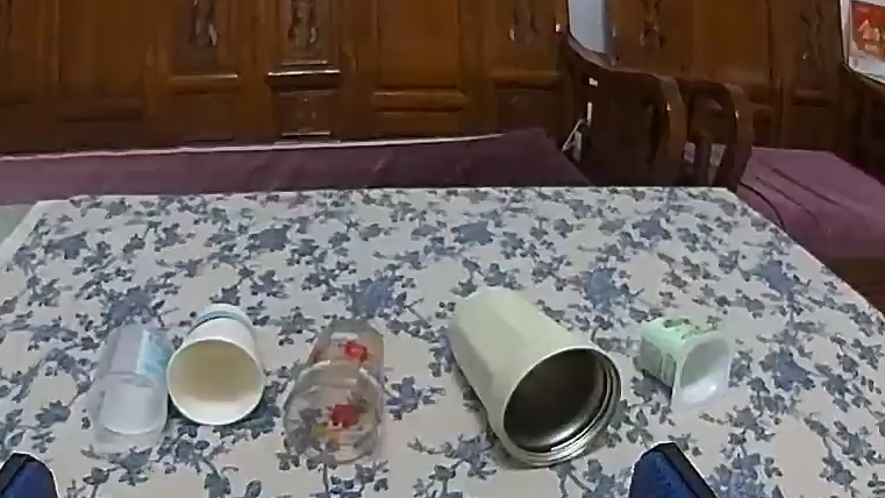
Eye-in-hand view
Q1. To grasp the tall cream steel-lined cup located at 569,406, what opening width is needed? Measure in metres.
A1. approx. 0.081 m

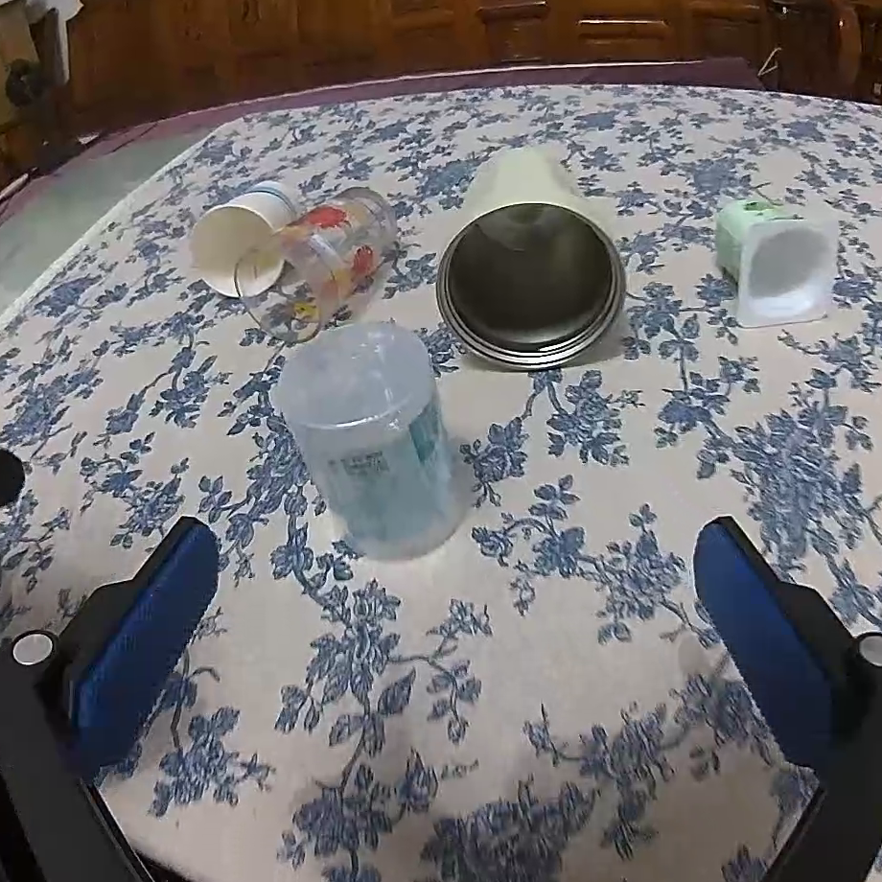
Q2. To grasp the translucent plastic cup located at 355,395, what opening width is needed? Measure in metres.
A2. approx. 0.052 m

